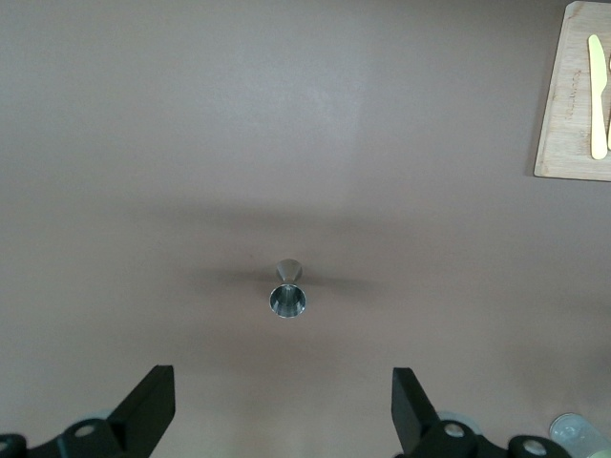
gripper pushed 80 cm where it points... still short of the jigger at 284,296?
No
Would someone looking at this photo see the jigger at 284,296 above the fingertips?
Yes
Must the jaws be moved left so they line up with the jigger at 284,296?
Yes
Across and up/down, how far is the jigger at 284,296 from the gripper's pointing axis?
Left: 2.3 cm, down: 5.6 cm
